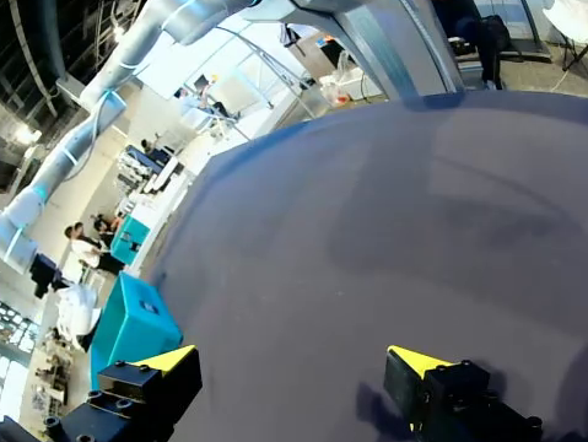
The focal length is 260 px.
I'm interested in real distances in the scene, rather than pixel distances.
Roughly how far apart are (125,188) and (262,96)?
13.850ft

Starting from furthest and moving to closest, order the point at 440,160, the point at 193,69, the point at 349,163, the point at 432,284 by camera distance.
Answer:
the point at 193,69 > the point at 349,163 > the point at 440,160 > the point at 432,284

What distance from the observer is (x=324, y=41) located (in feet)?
7.137

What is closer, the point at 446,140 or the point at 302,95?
the point at 446,140

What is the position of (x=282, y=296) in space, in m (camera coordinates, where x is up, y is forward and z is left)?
(-0.115, 0.385, 0.017)

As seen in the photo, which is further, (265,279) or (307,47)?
(307,47)

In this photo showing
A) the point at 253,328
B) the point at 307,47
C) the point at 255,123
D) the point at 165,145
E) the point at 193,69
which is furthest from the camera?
the point at 165,145

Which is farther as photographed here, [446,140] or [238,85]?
[238,85]

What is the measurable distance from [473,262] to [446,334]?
8.5cm

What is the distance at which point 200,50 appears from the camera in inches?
66.38

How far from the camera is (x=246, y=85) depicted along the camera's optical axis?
345.2 cm

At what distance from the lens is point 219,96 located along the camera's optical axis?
3.787 meters

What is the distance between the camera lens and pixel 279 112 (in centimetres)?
322.4

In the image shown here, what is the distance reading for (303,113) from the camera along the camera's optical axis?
288.7cm

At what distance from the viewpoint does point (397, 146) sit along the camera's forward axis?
1.360 feet

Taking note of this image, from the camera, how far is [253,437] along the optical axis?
25.9cm

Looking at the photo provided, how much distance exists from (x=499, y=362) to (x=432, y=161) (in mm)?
289

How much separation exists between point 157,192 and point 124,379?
5164 millimetres

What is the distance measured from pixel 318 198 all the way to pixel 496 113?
1.191 feet

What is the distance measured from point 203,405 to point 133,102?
6386 millimetres

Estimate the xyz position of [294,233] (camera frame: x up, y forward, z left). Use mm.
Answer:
(-23, 455, 0)

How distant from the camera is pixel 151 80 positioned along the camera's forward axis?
1640 millimetres

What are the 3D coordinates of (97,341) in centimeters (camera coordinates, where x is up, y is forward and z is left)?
(-38.9, 63.0, 68.1)
